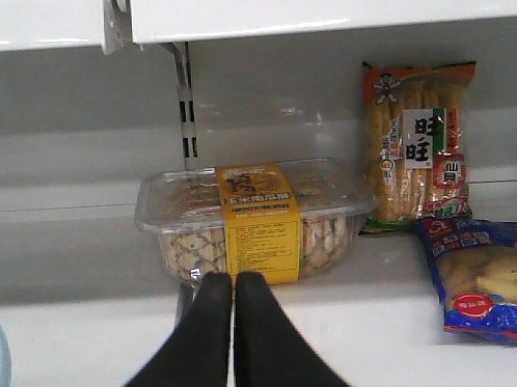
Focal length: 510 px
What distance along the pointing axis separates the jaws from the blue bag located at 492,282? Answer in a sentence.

Looking down the gripper's axis, the fingertips are behind the blue bag located at 492,282 by 27.7 cm.

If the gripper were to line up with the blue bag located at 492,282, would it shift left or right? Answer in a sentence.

In the photo, the blue bag located at 492,282 is found to the right of the gripper.

